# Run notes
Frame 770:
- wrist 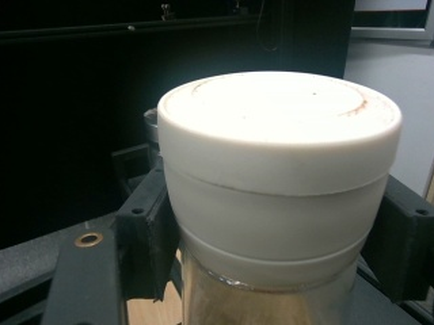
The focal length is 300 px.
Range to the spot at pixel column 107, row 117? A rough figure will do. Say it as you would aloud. One hundred ten centimetres
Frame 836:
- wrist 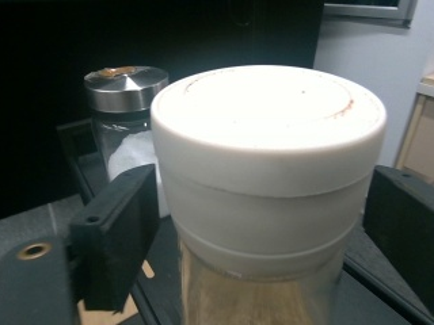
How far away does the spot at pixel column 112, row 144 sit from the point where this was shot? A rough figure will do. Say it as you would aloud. Thirty-two centimetres
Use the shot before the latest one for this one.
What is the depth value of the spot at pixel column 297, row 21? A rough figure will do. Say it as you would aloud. One hundred twenty centimetres
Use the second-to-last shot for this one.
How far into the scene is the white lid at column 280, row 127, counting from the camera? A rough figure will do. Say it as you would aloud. Six centimetres
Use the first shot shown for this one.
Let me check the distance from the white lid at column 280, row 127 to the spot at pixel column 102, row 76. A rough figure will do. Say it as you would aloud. One hundred nine centimetres
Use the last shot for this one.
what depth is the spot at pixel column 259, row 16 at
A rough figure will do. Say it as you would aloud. One hundred sixteen centimetres
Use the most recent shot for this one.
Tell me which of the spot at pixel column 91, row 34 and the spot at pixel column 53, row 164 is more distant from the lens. The spot at pixel column 53, row 164
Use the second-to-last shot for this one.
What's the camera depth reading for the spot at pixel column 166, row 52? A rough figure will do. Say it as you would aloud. One hundred nine centimetres
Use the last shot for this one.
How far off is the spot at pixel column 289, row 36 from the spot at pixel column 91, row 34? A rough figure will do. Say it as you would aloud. Seventy-eight centimetres
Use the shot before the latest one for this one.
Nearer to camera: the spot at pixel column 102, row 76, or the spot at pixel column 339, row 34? The spot at pixel column 102, row 76
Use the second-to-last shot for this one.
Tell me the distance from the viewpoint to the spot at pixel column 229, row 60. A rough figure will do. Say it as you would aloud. One hundred twenty centimetres
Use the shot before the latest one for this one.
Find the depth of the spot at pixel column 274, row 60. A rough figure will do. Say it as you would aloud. One hundred twenty-five centimetres
